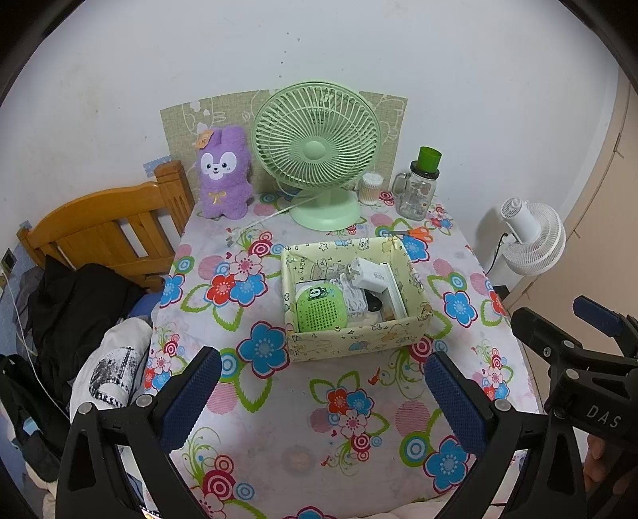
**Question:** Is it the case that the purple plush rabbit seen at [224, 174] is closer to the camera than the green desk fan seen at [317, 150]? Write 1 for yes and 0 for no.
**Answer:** 0

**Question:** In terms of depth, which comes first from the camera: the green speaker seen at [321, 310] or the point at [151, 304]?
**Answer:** The green speaker seen at [321, 310]

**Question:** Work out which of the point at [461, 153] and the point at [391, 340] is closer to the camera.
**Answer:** The point at [391, 340]

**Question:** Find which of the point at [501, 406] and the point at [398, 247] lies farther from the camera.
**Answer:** The point at [398, 247]

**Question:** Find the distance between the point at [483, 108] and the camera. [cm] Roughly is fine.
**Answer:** Roughly 45 cm

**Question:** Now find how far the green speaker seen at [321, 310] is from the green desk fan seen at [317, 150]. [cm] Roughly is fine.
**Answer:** Roughly 25 cm

